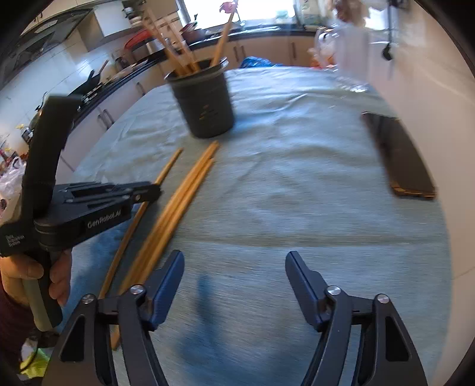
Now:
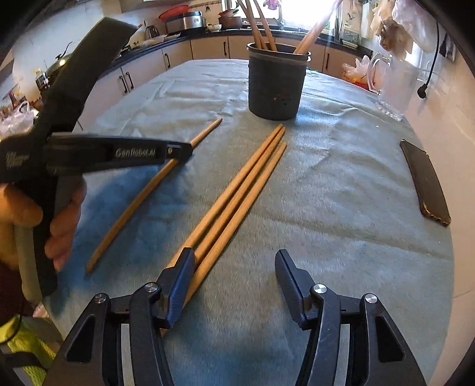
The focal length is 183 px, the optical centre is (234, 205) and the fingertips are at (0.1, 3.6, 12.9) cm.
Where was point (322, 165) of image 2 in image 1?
[252, 172]
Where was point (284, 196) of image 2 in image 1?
[207, 216]
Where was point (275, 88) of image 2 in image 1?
[199, 108]
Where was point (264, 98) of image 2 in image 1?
[194, 121]
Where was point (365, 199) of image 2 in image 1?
[302, 197]
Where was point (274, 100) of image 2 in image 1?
[200, 120]
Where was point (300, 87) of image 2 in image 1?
[226, 96]
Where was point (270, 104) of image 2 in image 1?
[199, 124]
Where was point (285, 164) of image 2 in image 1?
[211, 182]
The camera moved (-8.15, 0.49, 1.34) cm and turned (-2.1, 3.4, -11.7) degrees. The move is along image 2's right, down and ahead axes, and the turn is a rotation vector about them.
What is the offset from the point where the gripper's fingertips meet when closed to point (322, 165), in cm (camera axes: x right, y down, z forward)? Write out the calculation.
In image 1: (252, 172)
Lens distortion: too large to triangulate
Depth ≈ 18.0 cm
Right of the camera ≈ 9.6 cm
Down from the camera ≈ -4.3 cm
From the fingertips = (right, down, depth) − fingertips = (9.6, -4.3, 18.0) − (0.1, 3.6, 12.9) = (9.5, -7.9, 5.1) cm
Would the fingertips close on that exact spot? no
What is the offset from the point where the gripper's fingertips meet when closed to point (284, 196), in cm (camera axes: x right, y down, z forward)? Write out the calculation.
In image 1: (207, 216)
Lens distortion: small
With the camera's turn undone = (207, 216) rotated by (2.1, -3.4, 11.7) degrees = (195, 203)
Shift in x = 195 − 284 = -89 px
Pixels from centre = 195 − 234 = -39 px
Depth = (focal length × move right − pixels from centre × move ahead) / shift = (183 × (-8.15) − (-39) × 1.34) / (-89) = (-1491.45 − (-52.26)) / (-89) = -1439.19 / (-89) = 16.2 cm
Right of the camera ≈ 4.6 cm
Down from the camera ≈ -0.8 cm
From the fingertips = (right, down, depth) − fingertips = (4.6, -0.8, 16.2) − (0.1, 3.6, 12.9) = (4.5, -4.4, 3.3) cm
Would the fingertips close on that exact spot? no
